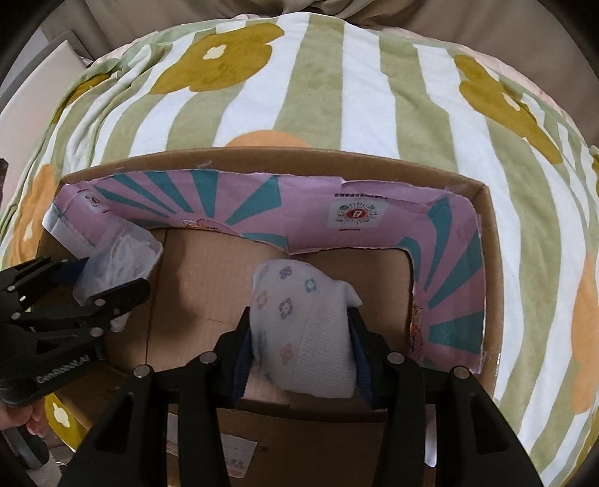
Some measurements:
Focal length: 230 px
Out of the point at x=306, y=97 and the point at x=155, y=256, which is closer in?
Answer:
the point at x=155, y=256
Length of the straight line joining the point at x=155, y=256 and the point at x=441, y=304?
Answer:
approximately 19 cm
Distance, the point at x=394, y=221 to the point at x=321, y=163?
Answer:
approximately 6 cm
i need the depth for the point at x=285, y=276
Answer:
approximately 11 cm
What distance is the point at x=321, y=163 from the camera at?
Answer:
approximately 9 cm
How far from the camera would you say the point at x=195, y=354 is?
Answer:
approximately 17 cm
